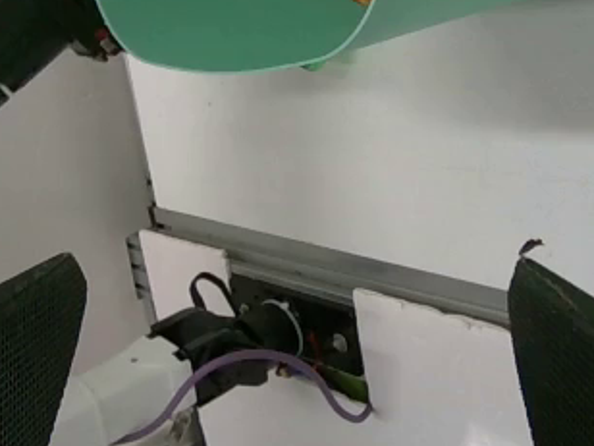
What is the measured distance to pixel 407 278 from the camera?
2.140ft

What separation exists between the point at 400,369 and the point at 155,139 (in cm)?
41.7

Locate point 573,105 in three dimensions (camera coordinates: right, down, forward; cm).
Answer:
(18.0, -7.6, 47.9)

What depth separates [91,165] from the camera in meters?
0.98

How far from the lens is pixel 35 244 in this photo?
947 millimetres

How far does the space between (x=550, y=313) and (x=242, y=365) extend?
0.60 m

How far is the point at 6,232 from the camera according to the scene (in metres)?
0.92

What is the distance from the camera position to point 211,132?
815mm

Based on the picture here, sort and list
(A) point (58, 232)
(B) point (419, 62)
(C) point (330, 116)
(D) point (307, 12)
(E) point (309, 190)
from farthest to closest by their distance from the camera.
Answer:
(A) point (58, 232) > (E) point (309, 190) > (C) point (330, 116) > (B) point (419, 62) > (D) point (307, 12)

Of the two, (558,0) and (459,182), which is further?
(459,182)

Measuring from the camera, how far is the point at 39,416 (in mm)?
131

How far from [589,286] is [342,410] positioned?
313mm

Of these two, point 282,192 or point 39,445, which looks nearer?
point 39,445

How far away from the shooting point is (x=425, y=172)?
0.60 metres

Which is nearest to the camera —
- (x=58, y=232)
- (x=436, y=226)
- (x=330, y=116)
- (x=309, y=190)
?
(x=436, y=226)

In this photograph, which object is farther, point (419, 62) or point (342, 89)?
point (342, 89)

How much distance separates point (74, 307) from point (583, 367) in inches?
3.68

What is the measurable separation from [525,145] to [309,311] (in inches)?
12.64

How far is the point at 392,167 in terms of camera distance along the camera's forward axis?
623 mm

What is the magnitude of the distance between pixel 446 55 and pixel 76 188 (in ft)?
1.91

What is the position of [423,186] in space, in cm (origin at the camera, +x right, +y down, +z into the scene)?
(10.2, -3.0, 60.4)

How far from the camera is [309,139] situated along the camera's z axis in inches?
27.31

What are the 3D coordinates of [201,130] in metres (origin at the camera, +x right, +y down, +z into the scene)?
(-0.104, -0.102, 0.828)
